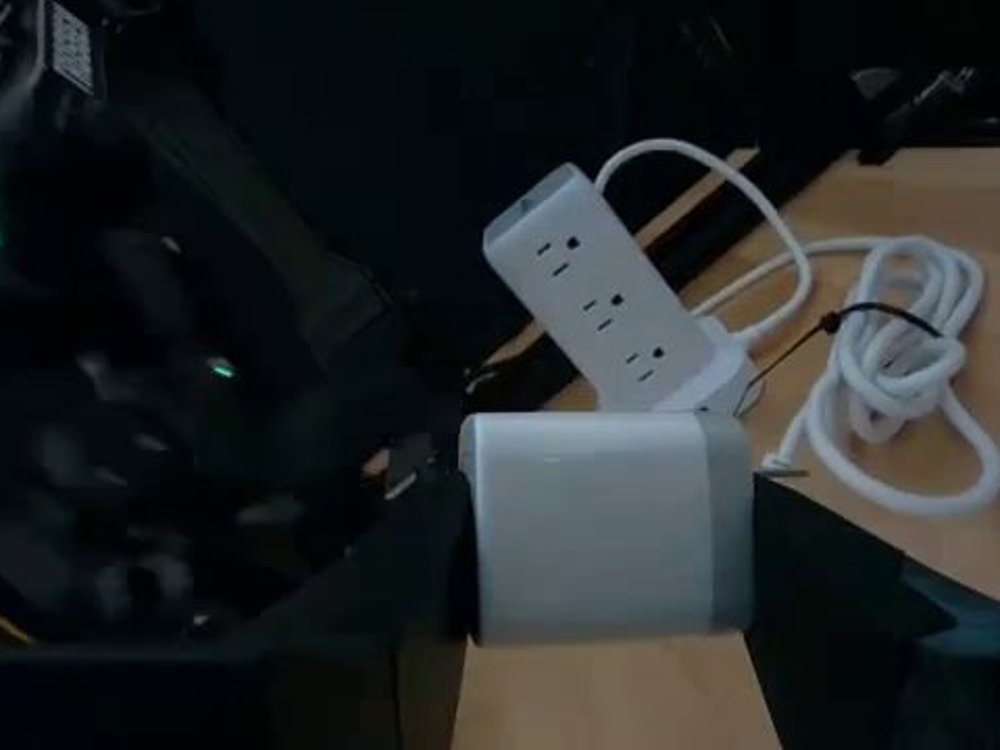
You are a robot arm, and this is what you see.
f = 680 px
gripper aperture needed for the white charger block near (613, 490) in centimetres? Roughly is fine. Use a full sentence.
The true width of the white charger block near (613, 490) is 4 cm.

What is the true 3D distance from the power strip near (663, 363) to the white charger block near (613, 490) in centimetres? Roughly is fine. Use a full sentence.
The actual distance between the power strip near (663, 363) and the white charger block near (613, 490) is close to 26 cm.

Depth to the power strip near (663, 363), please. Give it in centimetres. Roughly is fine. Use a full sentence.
The image puts the power strip near (663, 363) at a depth of 34 cm.

